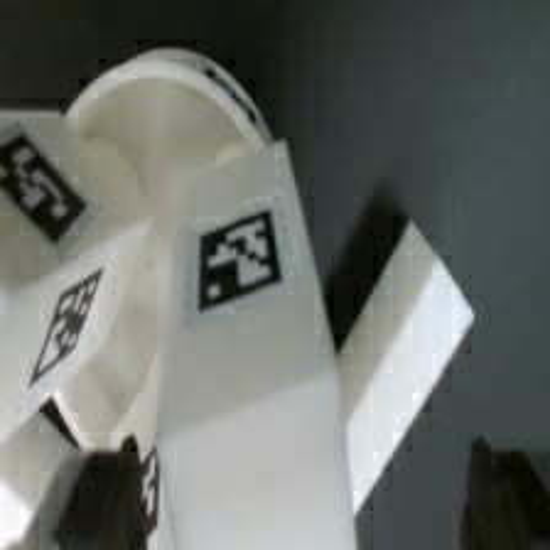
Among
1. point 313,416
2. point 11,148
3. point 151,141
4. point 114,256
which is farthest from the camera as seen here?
point 151,141

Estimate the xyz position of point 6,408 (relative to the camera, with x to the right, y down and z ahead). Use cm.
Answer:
(-6.6, 1.9, 9.3)

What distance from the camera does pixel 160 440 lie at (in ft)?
0.231

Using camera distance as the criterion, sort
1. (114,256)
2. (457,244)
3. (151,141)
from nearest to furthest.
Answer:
(114,256) < (151,141) < (457,244)

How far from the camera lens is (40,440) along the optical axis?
0.587 feet

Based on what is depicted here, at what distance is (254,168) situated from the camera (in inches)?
4.64

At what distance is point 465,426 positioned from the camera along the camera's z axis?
0.196 meters

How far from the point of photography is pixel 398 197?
0.564ft

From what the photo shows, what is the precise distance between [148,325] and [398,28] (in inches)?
4.93

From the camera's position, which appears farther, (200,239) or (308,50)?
(308,50)

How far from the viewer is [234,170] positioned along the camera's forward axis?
11.9 centimetres

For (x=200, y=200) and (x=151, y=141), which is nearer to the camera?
(x=200, y=200)

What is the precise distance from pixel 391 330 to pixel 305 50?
0.073 metres

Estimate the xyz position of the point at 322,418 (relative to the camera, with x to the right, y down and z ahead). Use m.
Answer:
(0.008, 0.015, 0.072)

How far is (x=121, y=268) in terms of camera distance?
5.11 inches

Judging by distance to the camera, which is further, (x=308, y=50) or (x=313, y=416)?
(x=308, y=50)

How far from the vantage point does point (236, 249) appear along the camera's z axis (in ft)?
0.317

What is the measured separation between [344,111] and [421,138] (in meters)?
0.034

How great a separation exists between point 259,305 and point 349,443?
0.088m

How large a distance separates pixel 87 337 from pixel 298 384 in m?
0.085

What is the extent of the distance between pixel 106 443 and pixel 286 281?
0.120 m

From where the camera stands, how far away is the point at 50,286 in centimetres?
9.0

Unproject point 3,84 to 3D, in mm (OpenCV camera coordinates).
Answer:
(-110, -42, 155)
